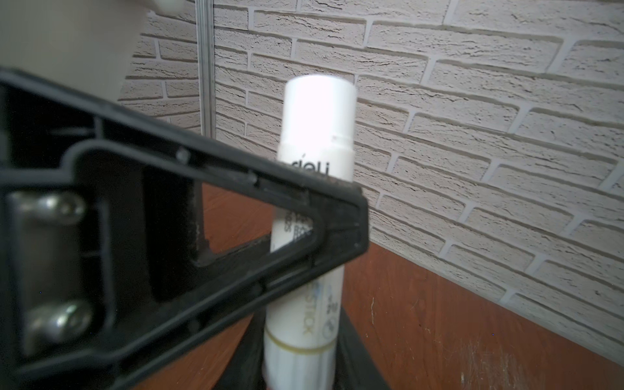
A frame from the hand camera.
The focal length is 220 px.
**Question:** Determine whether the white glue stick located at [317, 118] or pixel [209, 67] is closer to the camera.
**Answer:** white glue stick located at [317, 118]

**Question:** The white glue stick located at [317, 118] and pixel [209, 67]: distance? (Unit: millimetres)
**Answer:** 771

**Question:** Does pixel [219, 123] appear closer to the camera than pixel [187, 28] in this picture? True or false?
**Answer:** False.

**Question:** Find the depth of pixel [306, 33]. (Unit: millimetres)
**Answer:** 521

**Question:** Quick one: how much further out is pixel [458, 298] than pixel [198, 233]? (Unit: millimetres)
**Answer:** 359

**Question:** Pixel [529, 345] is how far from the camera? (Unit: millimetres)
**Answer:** 389

